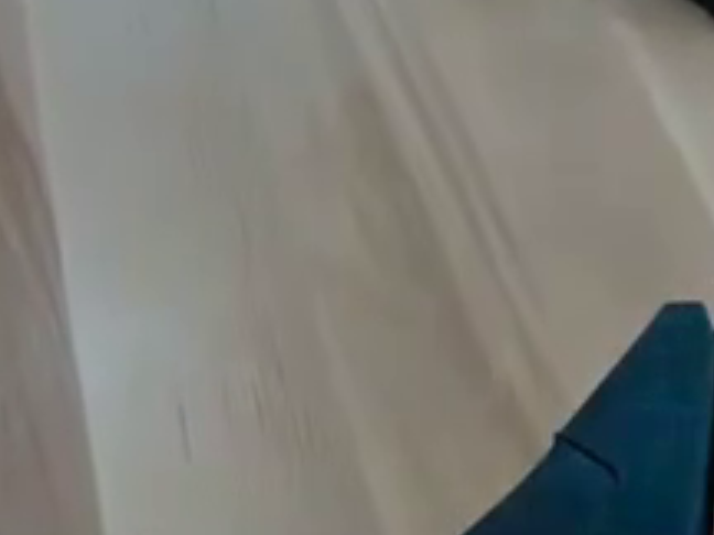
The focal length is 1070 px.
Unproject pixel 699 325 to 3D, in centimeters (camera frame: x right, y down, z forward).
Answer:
(3.0, 0.5, 9.3)

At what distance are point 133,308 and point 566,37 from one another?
0.393 ft

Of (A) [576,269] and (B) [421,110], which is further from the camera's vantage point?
(B) [421,110]

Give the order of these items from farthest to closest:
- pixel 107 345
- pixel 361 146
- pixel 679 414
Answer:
pixel 361 146 > pixel 107 345 > pixel 679 414

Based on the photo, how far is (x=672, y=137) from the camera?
0.247 metres

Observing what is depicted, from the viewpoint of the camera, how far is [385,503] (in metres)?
0.203

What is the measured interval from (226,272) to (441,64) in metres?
0.073

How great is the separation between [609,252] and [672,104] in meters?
0.048

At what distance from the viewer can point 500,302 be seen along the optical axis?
224 mm

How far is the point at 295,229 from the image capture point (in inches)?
9.21

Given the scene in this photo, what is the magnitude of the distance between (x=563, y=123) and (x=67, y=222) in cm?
10.8

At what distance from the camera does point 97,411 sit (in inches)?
8.43

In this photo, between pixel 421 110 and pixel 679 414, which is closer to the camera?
pixel 679 414

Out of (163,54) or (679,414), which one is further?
(163,54)

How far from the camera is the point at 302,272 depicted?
229 mm

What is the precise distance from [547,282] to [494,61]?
0.063m

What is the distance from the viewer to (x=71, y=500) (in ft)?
0.674

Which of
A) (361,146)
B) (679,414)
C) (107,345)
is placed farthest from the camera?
(361,146)

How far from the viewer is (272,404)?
214mm

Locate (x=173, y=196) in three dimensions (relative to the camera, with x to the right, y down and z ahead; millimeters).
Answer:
(-36, -15, 239)

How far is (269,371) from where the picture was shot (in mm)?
217

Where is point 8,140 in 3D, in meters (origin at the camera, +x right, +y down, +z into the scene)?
(-0.070, -0.027, 0.246)
